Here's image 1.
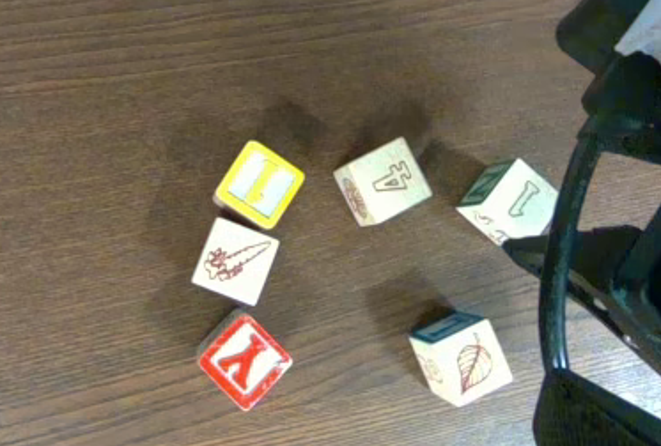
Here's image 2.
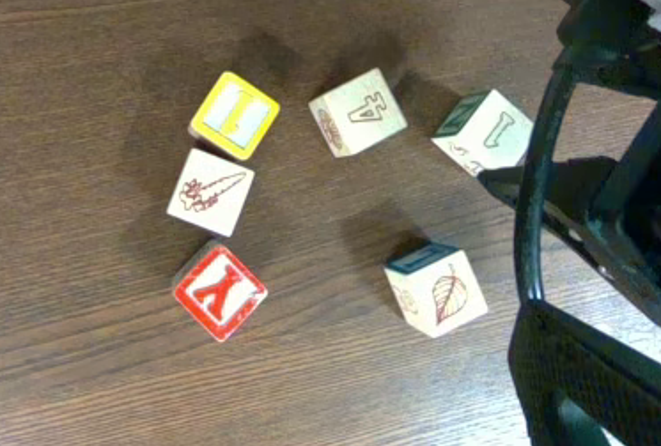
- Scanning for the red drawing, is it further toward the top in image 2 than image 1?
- yes
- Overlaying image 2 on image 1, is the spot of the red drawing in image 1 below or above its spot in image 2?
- below
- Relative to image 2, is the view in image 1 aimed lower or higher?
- higher
